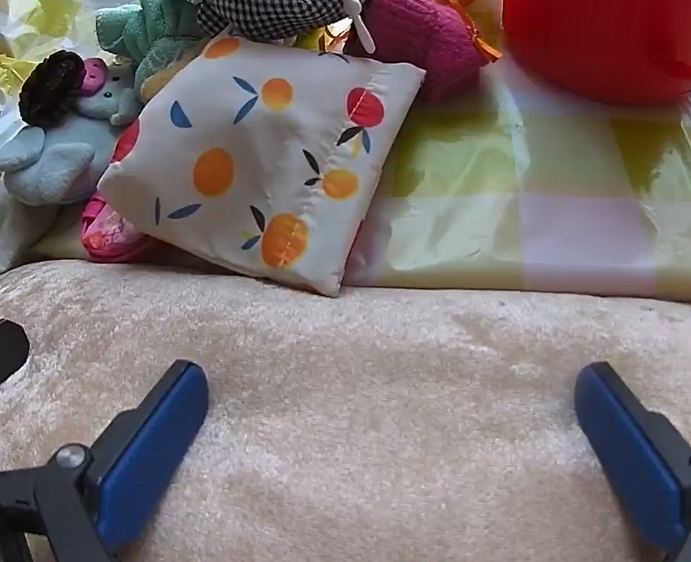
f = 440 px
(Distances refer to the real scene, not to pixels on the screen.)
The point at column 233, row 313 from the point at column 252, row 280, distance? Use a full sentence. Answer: The point at column 233, row 313 and the point at column 252, row 280 are 2.6 centimetres apart.
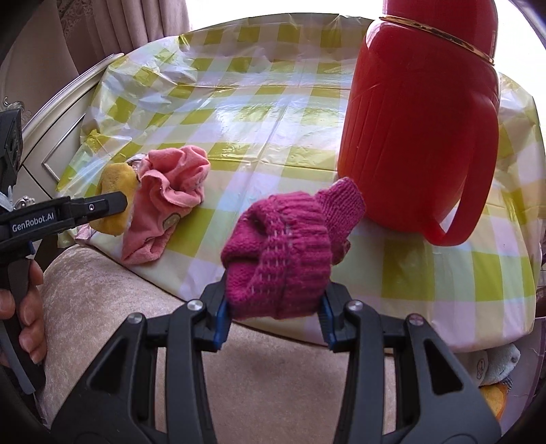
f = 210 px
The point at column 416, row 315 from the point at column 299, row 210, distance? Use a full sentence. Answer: The point at column 416, row 315 and the point at column 299, row 210 are 7.0 centimetres apart.
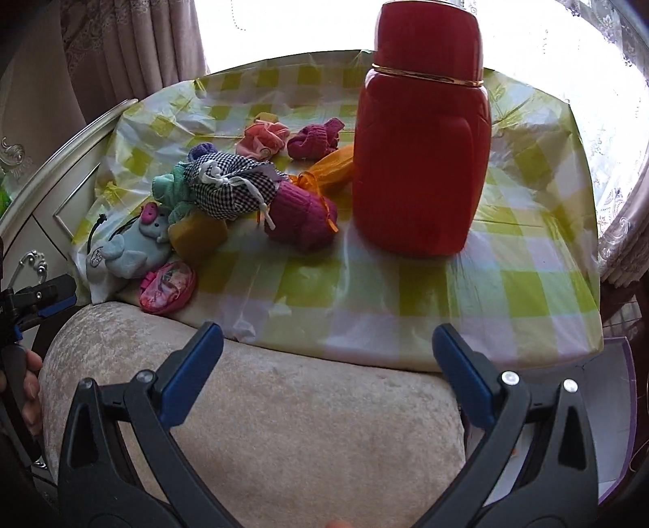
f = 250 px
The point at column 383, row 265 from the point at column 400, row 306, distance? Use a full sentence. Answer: The point at column 383, row 265 and the point at column 400, row 306 are 4.7 centimetres apart.
